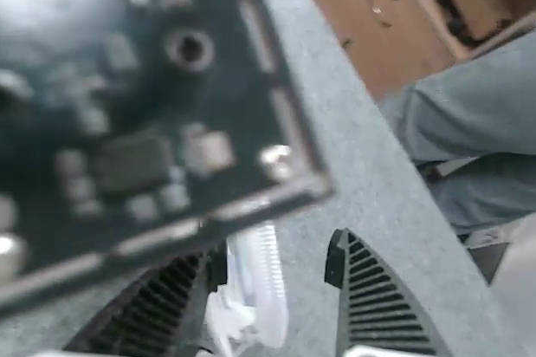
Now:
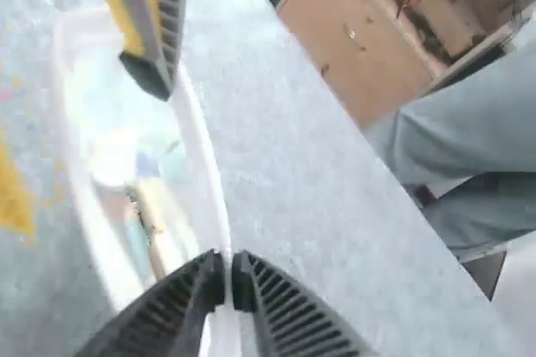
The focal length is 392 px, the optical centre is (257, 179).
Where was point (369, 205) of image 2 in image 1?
[378, 176]
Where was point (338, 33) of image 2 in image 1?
[362, 8]
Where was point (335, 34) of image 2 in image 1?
[359, 8]
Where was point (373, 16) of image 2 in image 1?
out of view
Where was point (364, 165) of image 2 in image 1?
[377, 137]
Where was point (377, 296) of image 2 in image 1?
hidden
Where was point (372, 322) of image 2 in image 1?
hidden
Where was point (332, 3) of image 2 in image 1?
out of view
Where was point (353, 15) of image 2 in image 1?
out of view
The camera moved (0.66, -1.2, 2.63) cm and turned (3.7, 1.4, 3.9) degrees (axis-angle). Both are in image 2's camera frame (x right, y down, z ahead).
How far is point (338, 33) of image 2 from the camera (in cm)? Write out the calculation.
Same point in image 1: (362, 8)
Lens distortion: small
With the camera's turn undone = (362, 8) rotated by (-3.7, -1.4, -3.9) degrees = (339, 32)
Shift in x = 339 − 338 = 1 px, too small to triangulate
Estimated depth ≈ 146.6 cm
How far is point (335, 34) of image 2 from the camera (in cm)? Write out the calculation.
Same point in image 1: (359, 8)
Lens distortion: small
With the camera's turn undone = (359, 8) rotated by (-3.7, -1.4, -3.9) degrees = (336, 32)
Shift in y = 32 − 34 = -2 px, too small to triangulate
Estimated depth ≈ 147.3 cm
